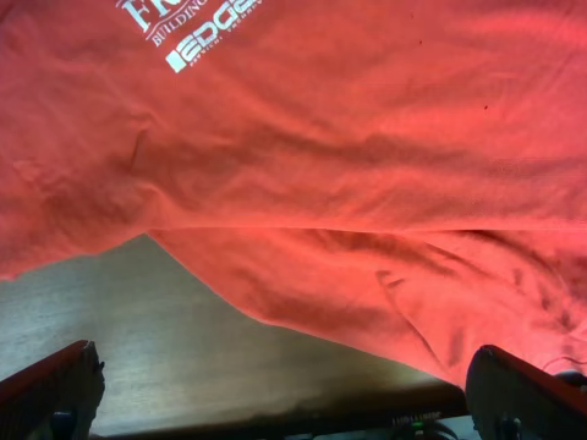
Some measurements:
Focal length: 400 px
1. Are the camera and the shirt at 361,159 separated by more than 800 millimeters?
no
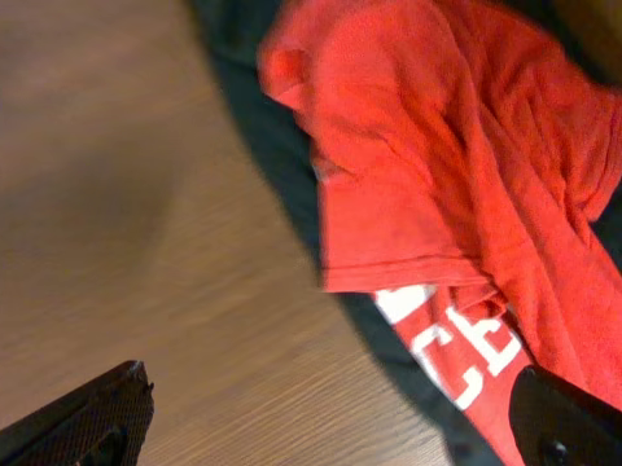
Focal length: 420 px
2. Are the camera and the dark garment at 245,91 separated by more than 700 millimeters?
no
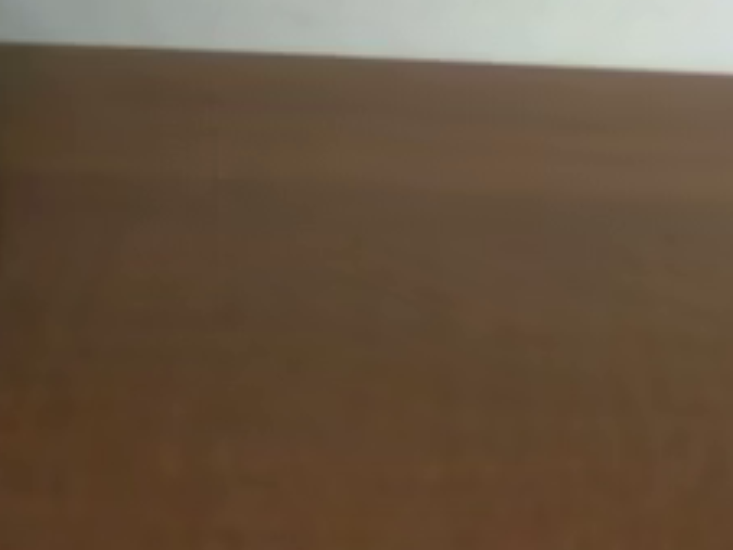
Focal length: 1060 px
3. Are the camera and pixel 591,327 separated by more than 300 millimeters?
yes
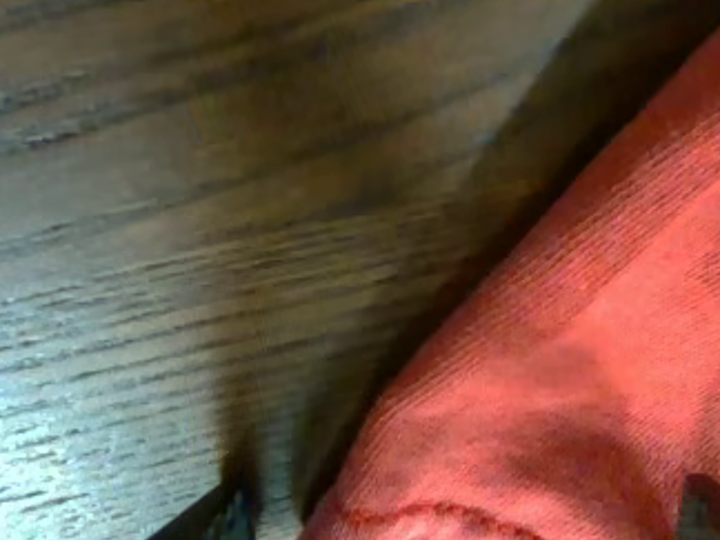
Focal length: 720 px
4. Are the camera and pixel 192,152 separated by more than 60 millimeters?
yes
